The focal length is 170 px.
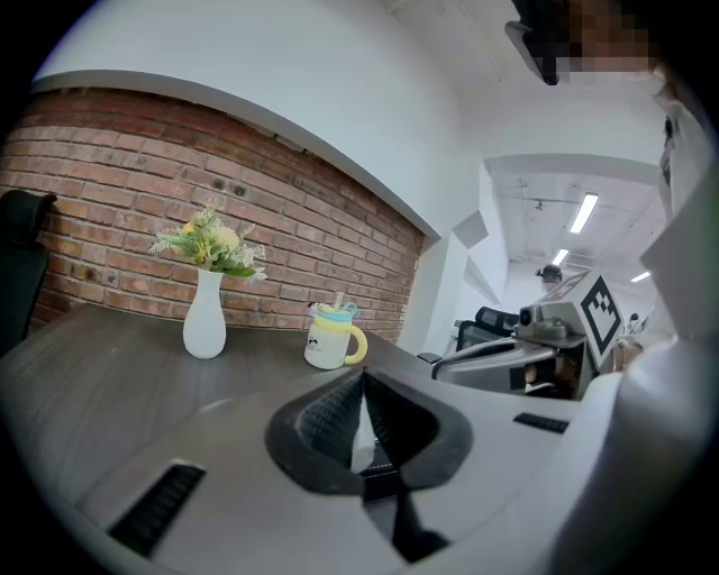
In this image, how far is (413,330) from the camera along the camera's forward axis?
3.563 feet

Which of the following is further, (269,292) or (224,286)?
(269,292)

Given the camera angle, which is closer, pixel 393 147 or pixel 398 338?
pixel 393 147

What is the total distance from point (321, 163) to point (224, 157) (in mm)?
360

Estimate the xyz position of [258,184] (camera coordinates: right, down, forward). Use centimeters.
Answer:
(-33.6, -34.7, 46.7)

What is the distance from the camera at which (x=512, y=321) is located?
0.91 m

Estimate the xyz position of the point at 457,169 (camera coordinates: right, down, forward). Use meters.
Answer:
(0.698, -0.851, 0.961)

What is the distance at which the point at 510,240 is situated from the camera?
133.21 inches

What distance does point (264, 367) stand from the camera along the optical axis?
0.36 meters

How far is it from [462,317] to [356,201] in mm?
2284

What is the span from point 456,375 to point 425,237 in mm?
1171

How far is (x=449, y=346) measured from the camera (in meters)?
1.82

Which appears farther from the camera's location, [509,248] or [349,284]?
[509,248]

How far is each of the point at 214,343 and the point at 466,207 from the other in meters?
1.35

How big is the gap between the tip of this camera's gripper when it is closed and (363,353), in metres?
0.35

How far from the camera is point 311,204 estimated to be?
0.60 metres

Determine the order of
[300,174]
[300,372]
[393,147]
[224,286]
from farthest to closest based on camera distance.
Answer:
[393,147] > [300,174] > [224,286] > [300,372]

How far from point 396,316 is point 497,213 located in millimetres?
2717

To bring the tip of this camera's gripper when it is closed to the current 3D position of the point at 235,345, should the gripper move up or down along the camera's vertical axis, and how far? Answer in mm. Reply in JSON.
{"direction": "down", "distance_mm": 108}

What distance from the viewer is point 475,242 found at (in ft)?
3.85

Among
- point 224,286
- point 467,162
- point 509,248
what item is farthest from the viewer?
point 509,248

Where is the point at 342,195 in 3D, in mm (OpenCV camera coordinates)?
(-75, -398, 675)

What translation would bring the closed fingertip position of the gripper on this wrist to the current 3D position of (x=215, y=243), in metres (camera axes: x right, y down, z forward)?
(-0.296, -0.144, 0.162)

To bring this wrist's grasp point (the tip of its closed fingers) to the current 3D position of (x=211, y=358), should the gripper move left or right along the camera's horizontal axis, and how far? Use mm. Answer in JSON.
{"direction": "left", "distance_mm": 355}

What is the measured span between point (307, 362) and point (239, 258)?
12.73 inches

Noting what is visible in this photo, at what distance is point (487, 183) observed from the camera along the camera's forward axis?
983 mm

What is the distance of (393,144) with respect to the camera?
2.035 feet
